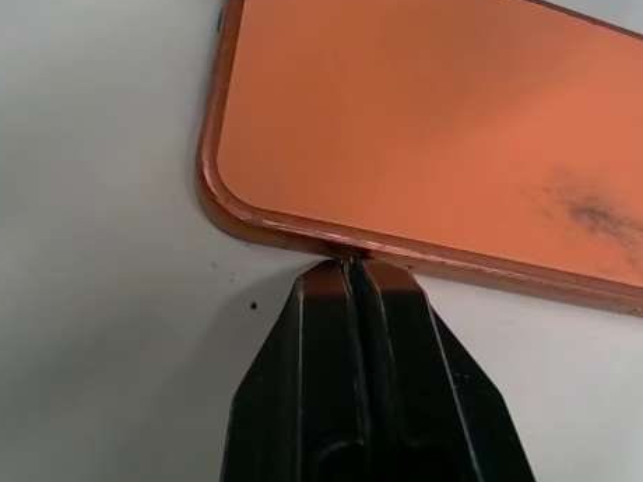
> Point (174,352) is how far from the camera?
Approximately 9.4 cm.
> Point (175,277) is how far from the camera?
Approximately 9.8 cm.
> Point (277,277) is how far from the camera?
Approximately 9.8 cm.
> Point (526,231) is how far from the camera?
Approximately 10.7 cm.
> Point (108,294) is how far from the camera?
Approximately 9.5 cm.
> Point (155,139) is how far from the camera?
Approximately 10.7 cm.
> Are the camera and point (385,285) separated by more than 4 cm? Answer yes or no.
Yes.
